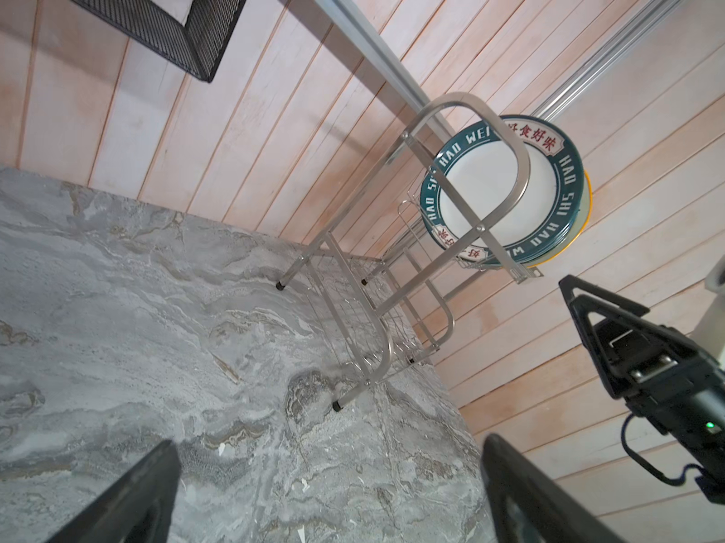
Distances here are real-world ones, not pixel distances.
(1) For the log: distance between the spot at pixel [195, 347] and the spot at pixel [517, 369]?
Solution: Roughly 29.0 inches.
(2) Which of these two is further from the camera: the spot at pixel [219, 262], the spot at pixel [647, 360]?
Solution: The spot at pixel [219, 262].
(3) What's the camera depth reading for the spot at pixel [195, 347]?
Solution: Roughly 14.7 inches.
